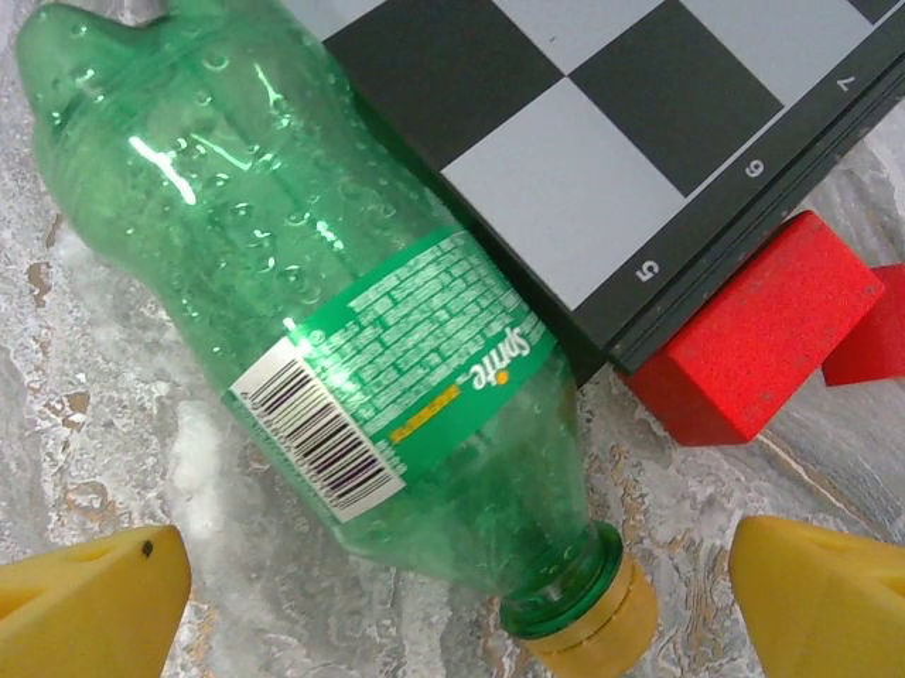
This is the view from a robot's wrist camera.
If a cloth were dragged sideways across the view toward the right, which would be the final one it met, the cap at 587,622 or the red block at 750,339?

the red block

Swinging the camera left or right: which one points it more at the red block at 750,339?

right

